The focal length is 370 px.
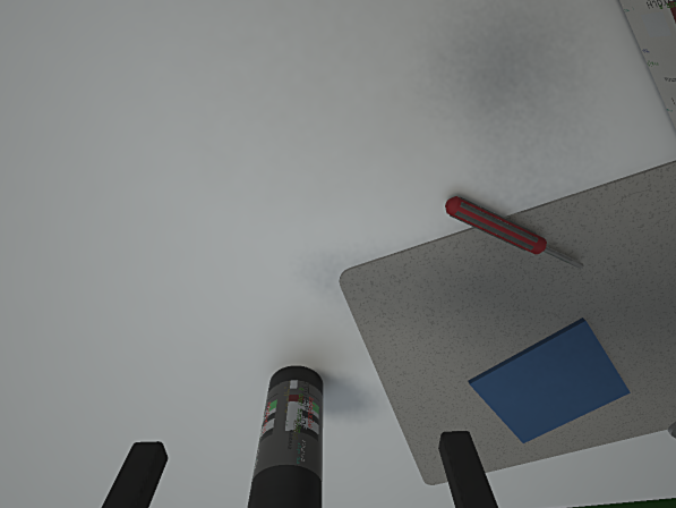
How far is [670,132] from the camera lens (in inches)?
8.23

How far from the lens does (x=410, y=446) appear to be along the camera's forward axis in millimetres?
327

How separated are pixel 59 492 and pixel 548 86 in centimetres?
51.1

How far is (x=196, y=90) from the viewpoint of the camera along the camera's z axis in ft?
0.634

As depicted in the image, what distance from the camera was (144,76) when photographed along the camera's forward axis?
19.0cm

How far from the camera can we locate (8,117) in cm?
19.7

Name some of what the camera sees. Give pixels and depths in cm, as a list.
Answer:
- bottle (289, 454): 21.8 cm
- screwdriver (502, 228): 21.8 cm
- tile (550, 382): 28.9 cm

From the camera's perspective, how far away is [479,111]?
20.2 centimetres

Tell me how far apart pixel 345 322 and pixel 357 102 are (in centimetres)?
14.6

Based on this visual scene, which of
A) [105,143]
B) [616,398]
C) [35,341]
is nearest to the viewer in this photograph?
[105,143]

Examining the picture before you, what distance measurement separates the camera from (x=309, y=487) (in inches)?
8.15

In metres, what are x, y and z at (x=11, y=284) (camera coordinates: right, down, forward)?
(-0.214, 0.020, 0.243)

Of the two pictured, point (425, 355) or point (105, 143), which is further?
point (425, 355)

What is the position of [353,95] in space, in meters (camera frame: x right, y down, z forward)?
(0.009, -0.084, 0.196)

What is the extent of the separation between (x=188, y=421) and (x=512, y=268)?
0.921 feet

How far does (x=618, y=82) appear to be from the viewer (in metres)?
0.196

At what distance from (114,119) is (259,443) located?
20.9 cm

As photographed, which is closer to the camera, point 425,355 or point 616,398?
point 425,355
